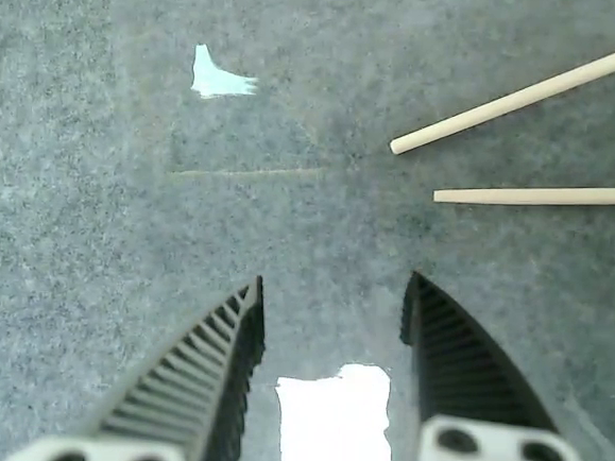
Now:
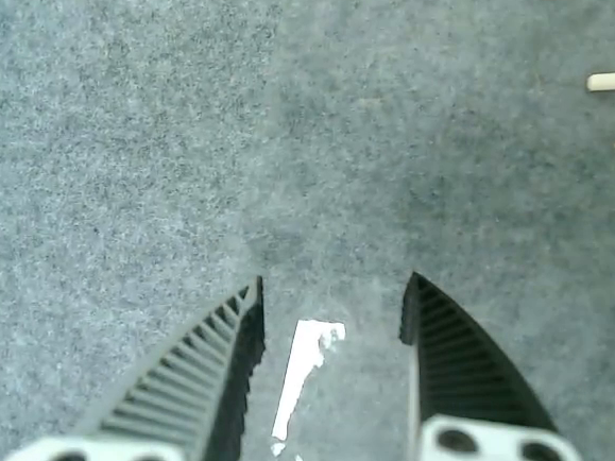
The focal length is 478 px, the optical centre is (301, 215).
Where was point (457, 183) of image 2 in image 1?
[317, 268]
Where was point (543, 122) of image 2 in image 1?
[369, 193]
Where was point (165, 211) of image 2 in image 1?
[81, 372]
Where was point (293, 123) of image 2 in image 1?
[165, 258]
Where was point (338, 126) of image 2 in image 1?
[203, 249]
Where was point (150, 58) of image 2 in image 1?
[33, 240]
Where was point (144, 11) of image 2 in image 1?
[18, 201]
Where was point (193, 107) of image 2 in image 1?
[79, 270]
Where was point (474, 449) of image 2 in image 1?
on the gripper
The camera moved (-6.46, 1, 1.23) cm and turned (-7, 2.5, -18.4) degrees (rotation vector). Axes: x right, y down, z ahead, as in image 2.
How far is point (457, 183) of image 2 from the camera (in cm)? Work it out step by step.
Match in image 1: (317, 268)
Lens distortion: small
Without the rotation = (317, 268) rotated by (7, -2.5, 18.4) degrees = (288, 209)
Disparity in x = 288 − 457 = -169 px
Pixels from centre = 288 − 301 = -13 px
Depth = (focal length × move right − pixels from centre × move ahead) ÷ disparity = (478 × (-6.46) − (-13) × 1.23) ÷ (-169) = (-3087.88 − (-15.99)) ÷ (-169) = -3071.89 ÷ (-169) = 18.2 cm
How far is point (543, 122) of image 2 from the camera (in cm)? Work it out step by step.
Match in image 1: (369, 193)
Lens distortion: small
Without the rotation = (369, 193) rotated by (7, -2.5, 18.4) degrees = (362, 155)
Disparity in x = 362 − 543 = -181 px
Pixels from centre = 362 − 301 = 61 px
Depth = (focal length × move right − pixels from centre × move ahead) ÷ disparity = (478 × (-6.46) − 61 × 1.23) ÷ (-181) = (-3087.88 − 75.03) ÷ (-181) = -3162.91 ÷ (-181) = 17.5 cm
